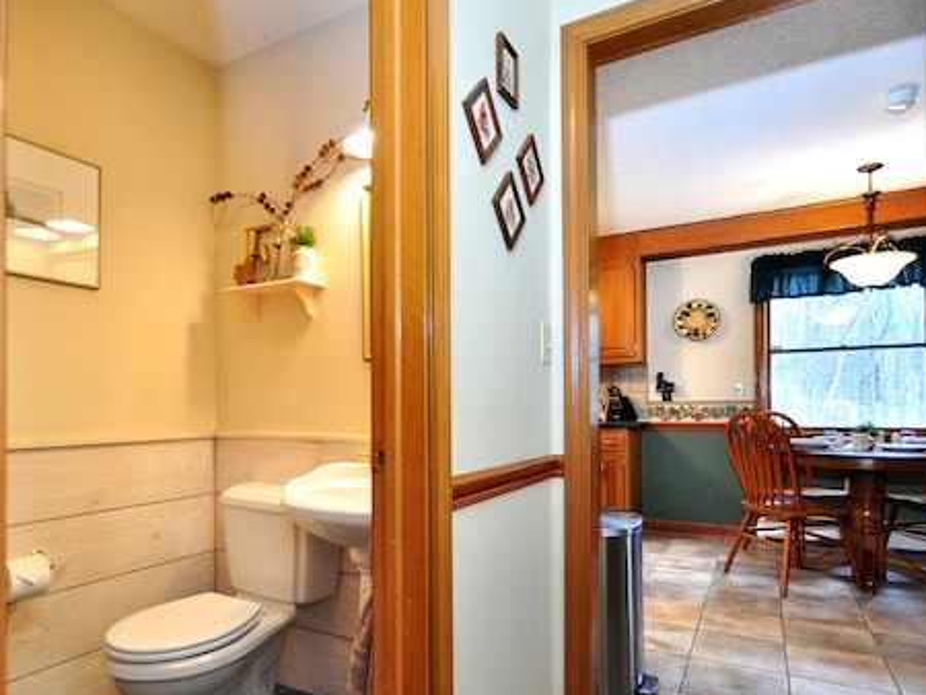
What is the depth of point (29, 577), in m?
1.617
